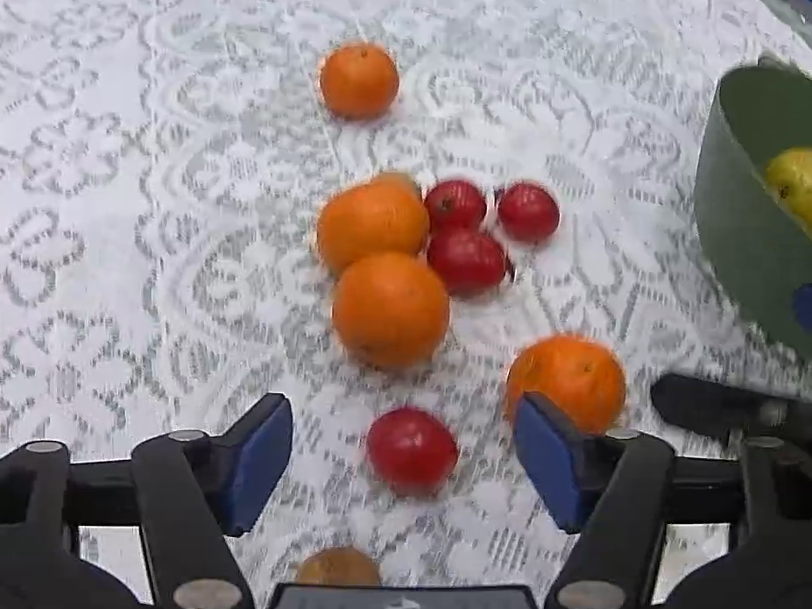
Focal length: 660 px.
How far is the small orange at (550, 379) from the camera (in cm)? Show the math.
Real size ~ 4.5 cm
Opposite edges: (508, 373), (625, 391)
Size in pixels = sqrt((625 - 508)**2 + (391 - 373)**2) = 118 px
Distance from the camera = focal length * real size / size in pixels = 660 * 4.5 / 118 = 25.2 cm
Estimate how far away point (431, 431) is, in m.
0.220
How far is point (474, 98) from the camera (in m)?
0.400
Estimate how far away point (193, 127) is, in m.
0.340
